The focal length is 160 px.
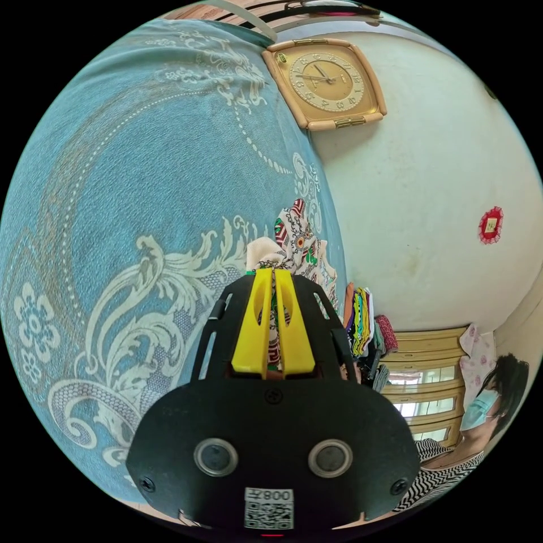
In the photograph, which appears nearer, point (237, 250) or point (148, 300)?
point (148, 300)

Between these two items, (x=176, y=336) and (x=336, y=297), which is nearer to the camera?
(x=176, y=336)

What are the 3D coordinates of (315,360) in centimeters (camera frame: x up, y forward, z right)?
(-3.8, 6.4, 1.9)

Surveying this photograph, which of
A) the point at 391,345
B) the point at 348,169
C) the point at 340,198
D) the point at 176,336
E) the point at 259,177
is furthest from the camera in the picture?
the point at 391,345

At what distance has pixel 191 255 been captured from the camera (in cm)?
12.1

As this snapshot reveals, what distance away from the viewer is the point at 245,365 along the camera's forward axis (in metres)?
0.06

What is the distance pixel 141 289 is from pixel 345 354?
0.13 metres

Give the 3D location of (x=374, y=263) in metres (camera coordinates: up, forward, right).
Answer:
(0.085, 0.945, 0.690)

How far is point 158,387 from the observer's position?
8.1 cm

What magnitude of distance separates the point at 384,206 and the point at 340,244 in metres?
0.32

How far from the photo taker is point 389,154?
1.465 ft

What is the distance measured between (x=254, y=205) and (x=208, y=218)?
8.1 centimetres

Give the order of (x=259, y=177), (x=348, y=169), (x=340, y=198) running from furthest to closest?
(x=340, y=198), (x=348, y=169), (x=259, y=177)

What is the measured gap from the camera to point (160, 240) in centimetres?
9.7

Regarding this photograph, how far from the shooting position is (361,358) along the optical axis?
1.19 meters

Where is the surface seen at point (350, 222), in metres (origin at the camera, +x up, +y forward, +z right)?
(0.297, 0.789, 0.429)

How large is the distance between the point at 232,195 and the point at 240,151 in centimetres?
7.5

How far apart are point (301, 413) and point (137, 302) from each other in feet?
0.36

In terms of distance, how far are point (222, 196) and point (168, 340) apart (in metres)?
0.14

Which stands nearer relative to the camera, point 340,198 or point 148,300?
point 148,300

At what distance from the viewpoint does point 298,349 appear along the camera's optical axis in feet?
0.22

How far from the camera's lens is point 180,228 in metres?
0.11

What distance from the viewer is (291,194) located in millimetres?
301
